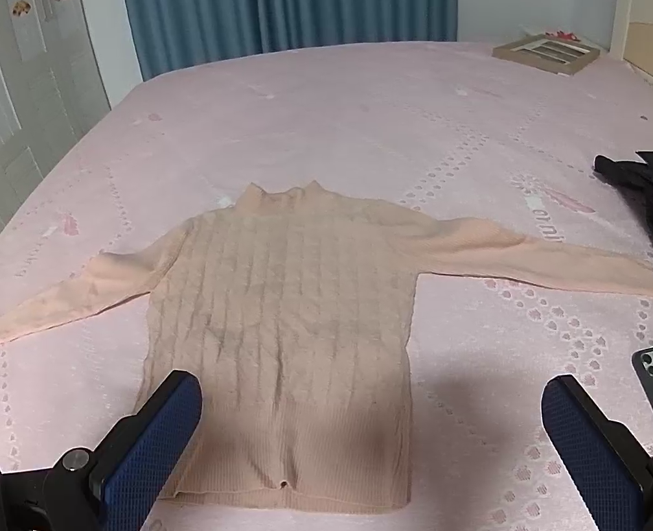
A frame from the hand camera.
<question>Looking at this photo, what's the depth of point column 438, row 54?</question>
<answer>50.6 inches.</answer>
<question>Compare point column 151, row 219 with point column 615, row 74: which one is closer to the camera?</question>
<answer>Point column 151, row 219.</answer>
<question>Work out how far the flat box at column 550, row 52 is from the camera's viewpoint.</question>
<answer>49.7 inches.</answer>
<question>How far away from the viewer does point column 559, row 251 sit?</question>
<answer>20.6 inches.</answer>
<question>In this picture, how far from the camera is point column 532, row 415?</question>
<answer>14.0 inches.</answer>
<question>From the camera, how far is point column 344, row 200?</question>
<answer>26.1 inches.</answer>
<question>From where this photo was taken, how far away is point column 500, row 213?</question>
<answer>23.5 inches.</answer>
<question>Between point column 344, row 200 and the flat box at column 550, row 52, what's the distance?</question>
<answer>50.7 inches.</answer>
